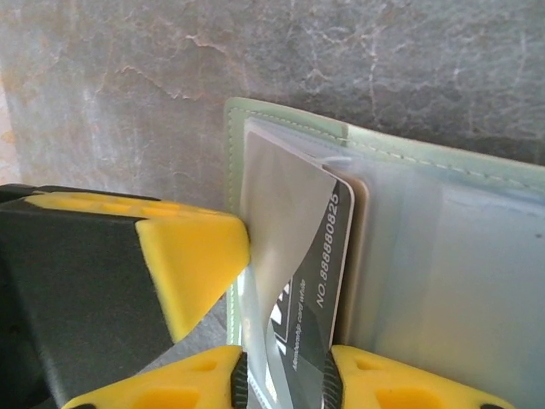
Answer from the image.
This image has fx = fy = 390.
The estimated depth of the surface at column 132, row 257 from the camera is 98 millimetres.
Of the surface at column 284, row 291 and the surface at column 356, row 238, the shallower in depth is the surface at column 356, row 238.
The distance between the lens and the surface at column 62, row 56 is 254 millimetres.
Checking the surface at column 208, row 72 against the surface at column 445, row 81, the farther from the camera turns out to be the surface at column 208, row 72.
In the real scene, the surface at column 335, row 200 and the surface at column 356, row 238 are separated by 10 millimetres, point to point.
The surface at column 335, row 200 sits 93 millimetres from the camera.
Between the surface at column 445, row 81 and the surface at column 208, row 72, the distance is 85 millimetres.
